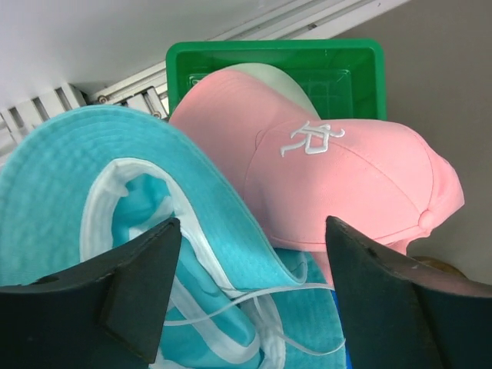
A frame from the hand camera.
**Question:** Which sideways direction should the gripper take to stay clear of the green tray at pixel <273, 58>?
**Answer:** left

**Question:** Imagine the robot picked up the green tray at pixel <273, 58> and placed it at the white logo at pixel <307, 138>. Would it have moved the object closer to the camera or farther from the camera?
**Answer:** closer

**Question:** Must the gripper travel right to line up horizontally with the white logo at pixel <307, 138>, which stays where it is? Reply YES or NO.
**Answer:** YES

**Question:** In the image, does the white logo at pixel <307, 138> appear up or down from the green tray at pixel <273, 58>?
**Answer:** down

